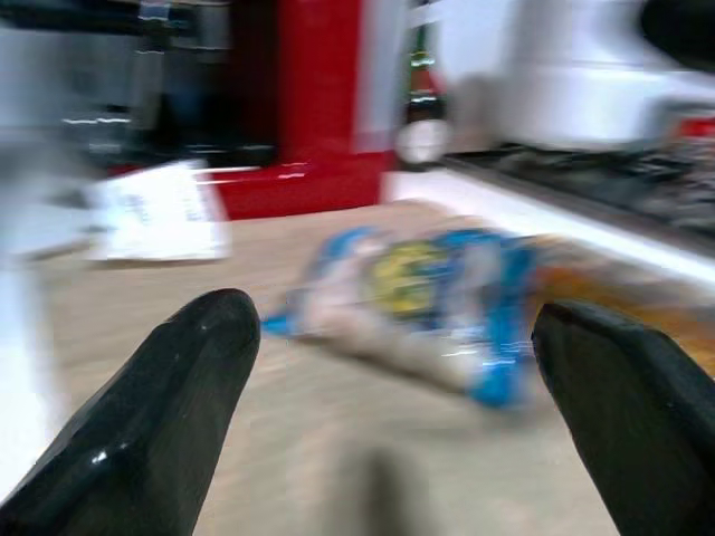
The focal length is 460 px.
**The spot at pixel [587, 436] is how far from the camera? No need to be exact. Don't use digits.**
three inches

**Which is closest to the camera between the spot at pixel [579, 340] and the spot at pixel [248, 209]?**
the spot at pixel [579, 340]

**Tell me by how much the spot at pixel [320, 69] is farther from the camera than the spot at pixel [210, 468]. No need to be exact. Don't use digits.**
eleven inches

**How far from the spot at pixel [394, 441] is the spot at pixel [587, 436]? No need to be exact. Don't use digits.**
four inches

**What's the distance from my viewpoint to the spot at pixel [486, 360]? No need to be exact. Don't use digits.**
seven inches

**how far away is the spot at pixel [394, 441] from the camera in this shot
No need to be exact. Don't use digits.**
seven inches

